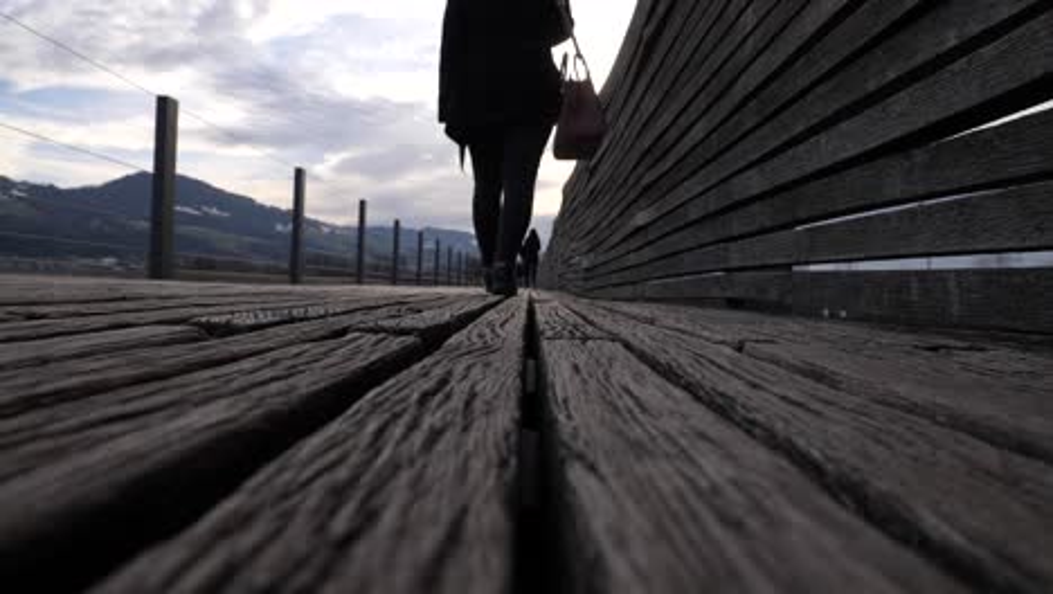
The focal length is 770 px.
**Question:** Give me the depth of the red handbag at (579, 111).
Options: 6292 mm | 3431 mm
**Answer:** 3431 mm

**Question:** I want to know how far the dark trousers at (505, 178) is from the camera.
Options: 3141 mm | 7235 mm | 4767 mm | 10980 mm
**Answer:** 3141 mm

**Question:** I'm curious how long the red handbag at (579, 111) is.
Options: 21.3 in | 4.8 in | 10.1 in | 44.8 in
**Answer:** 21.3 in

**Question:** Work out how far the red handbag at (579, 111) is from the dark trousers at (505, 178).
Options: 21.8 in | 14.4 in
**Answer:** 21.8 in

